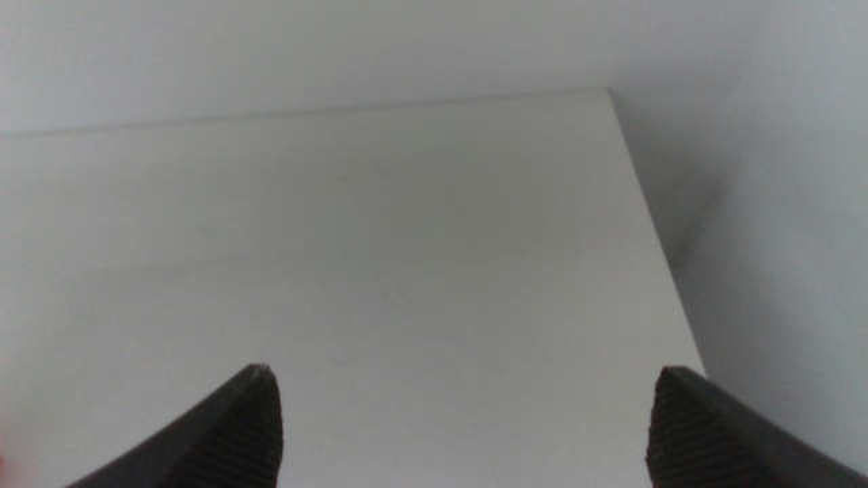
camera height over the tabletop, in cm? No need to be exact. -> about 43 centimetres
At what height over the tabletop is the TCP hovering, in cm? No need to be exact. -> about 31 centimetres
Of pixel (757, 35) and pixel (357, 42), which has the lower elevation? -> pixel (757, 35)
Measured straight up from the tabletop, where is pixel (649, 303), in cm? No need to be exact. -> about 0 centimetres
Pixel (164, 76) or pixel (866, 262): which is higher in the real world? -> pixel (164, 76)
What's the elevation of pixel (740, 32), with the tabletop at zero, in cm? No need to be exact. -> about 5 centimetres
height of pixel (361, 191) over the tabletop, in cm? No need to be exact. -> about 0 centimetres
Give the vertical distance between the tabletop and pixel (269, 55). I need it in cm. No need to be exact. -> about 6 centimetres
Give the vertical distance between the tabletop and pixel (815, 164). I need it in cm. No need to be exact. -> about 3 centimetres
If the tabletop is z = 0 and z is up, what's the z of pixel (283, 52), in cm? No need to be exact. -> about 7 centimetres
